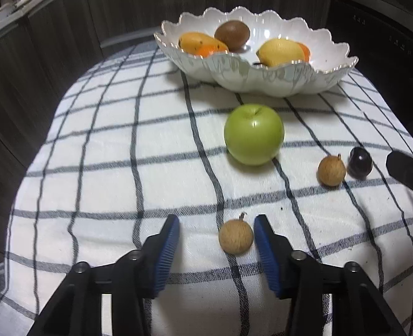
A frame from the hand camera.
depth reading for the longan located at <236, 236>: 10.7 cm
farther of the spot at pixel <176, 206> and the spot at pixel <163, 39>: the spot at pixel <163, 39>
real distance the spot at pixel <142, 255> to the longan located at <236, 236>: 5.5 cm
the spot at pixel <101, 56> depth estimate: 67.5 cm
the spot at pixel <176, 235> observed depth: 11.4 cm
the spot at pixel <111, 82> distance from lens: 25.9 cm
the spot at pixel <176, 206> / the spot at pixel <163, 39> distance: 20.7 cm
